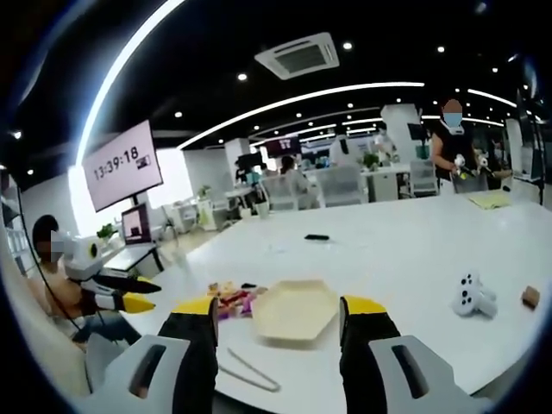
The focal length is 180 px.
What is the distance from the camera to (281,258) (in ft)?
2.250

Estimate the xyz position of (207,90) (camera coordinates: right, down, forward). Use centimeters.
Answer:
(-130.4, -225.6, 258.1)

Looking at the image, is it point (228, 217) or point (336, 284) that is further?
point (228, 217)

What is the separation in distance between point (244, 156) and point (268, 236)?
140.83 inches

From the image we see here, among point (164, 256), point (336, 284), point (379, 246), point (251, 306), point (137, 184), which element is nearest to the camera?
point (251, 306)

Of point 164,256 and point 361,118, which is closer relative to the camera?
point 164,256

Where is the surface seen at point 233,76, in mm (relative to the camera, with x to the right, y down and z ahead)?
(-767, -2307, 2354)

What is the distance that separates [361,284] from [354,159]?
2248 mm

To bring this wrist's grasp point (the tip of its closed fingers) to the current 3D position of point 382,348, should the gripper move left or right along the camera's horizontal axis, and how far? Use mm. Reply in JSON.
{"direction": "right", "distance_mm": 29}

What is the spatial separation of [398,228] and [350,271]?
0.359 meters

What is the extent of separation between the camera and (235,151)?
556.4 cm

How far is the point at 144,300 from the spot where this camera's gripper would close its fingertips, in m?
0.222

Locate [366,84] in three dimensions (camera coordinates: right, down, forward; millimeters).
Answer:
(1821, -2679, 2766)

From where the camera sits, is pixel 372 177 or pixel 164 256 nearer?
pixel 372 177

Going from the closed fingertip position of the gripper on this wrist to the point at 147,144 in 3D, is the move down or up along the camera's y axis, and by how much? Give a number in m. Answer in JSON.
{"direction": "up", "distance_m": 0.397}

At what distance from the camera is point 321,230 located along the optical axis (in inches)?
34.42

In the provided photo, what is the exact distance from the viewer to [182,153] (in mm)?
5036

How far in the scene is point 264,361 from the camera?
26.9cm

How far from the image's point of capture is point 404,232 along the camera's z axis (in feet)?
2.044

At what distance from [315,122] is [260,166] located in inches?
97.00

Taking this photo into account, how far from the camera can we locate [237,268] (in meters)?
0.675

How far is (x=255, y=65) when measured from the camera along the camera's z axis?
7.077ft

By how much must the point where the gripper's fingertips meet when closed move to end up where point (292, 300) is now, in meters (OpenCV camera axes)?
(0.024, 0.169, 0.308)

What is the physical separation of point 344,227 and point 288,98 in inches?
147.65

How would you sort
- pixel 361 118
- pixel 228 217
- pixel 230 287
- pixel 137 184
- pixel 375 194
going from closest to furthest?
pixel 230 287
pixel 137 184
pixel 375 194
pixel 228 217
pixel 361 118

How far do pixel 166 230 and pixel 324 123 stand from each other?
5.514m

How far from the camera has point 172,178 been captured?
477.2 cm
